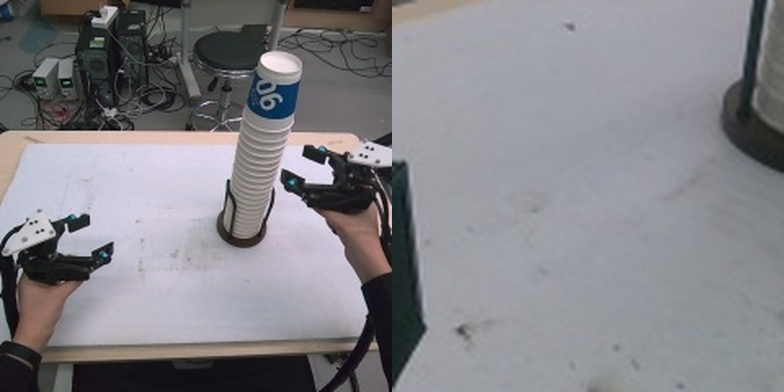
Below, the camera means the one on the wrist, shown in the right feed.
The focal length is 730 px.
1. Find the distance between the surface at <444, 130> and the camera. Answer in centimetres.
36.3 centimetres
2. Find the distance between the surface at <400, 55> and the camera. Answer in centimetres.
43.1 centimetres
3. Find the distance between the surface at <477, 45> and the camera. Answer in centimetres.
45.1 centimetres
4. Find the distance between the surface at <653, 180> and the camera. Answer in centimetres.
33.2 centimetres
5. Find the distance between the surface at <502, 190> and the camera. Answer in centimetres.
31.9 centimetres
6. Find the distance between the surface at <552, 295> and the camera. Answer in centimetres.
26.4 centimetres
